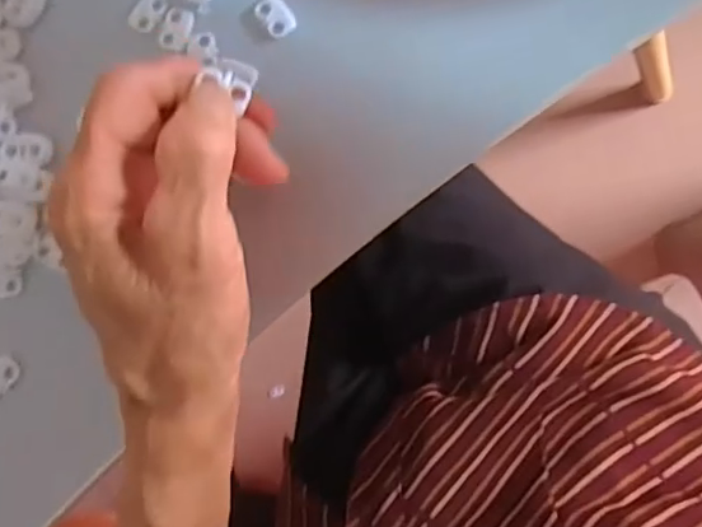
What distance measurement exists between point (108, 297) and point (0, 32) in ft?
0.524

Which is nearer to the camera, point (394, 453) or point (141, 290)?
point (141, 290)

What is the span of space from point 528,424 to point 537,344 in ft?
0.148

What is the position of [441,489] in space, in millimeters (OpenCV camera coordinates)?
(50, 120, 390)

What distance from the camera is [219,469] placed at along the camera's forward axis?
10.28 inches

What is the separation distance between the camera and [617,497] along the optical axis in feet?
1.196

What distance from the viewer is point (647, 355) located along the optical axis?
1.302 feet

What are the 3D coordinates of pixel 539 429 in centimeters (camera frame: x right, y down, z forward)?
(10.3, 9.0, 39.0)

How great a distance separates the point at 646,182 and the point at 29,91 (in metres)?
0.884

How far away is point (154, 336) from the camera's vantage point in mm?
222

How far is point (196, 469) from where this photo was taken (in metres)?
0.250

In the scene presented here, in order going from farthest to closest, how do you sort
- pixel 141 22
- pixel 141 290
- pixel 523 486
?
1. pixel 523 486
2. pixel 141 22
3. pixel 141 290

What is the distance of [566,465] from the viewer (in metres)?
0.380

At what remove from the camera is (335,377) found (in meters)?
0.464

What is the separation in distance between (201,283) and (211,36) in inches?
5.27

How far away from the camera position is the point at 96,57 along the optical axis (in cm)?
30.8

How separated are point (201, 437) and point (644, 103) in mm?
892

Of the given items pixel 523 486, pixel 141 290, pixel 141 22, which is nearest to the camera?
pixel 141 290

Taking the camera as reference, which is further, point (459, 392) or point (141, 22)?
point (459, 392)

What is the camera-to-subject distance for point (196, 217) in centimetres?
21.2

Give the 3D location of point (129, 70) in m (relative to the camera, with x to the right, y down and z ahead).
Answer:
(-0.068, -0.060, 0.223)

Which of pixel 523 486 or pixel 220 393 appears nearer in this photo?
pixel 220 393

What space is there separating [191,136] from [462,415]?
0.806 ft
